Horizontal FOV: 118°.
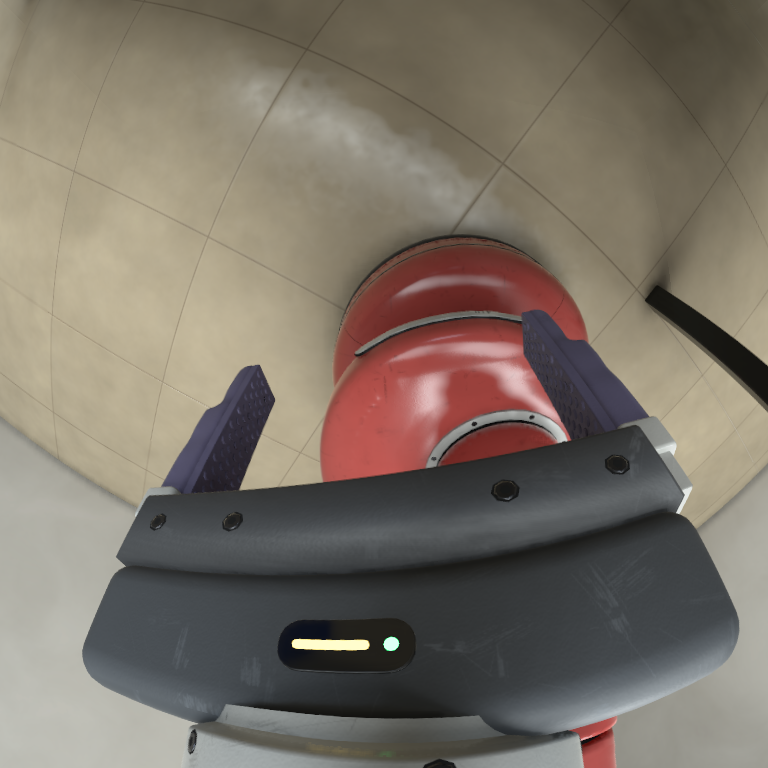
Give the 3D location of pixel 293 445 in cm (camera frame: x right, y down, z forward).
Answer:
(-22.9, 15.6, 91.8)

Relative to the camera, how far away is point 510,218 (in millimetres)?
608

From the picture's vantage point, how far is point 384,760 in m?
0.023

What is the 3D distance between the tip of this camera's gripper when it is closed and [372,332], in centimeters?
41.4

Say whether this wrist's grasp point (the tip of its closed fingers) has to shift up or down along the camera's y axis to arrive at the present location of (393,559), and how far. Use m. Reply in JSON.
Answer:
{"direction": "down", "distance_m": 0.037}

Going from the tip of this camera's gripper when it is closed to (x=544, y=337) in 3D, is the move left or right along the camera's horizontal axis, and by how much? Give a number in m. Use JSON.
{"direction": "right", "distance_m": 0.052}

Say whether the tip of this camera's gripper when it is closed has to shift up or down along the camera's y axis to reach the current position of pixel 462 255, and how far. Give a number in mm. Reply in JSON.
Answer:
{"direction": "up", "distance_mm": 177}

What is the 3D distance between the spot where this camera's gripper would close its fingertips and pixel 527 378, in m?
0.225

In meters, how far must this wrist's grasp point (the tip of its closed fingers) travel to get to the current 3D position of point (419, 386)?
0.192

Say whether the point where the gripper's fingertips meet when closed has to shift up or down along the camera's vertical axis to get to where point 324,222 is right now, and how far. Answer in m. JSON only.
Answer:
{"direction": "up", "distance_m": 0.280}

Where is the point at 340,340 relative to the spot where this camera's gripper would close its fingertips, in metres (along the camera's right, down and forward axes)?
(-0.073, -0.060, 0.448)

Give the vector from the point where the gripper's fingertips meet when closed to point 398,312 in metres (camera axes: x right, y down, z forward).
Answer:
(0.019, -0.094, 0.387)

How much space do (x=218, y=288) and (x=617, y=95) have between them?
0.879 m

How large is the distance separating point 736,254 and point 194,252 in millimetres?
1244

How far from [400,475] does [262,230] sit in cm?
67.9

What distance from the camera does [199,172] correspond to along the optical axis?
56.1 centimetres

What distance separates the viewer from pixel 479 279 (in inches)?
20.07

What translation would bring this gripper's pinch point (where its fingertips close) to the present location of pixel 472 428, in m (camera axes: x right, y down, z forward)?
(0.085, 0.055, 0.208)

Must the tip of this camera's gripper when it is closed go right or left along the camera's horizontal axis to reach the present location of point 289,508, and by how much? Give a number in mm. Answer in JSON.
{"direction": "left", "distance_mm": 20}

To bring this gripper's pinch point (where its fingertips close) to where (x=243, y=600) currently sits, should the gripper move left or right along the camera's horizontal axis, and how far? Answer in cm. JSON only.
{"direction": "left", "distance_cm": 2.4}
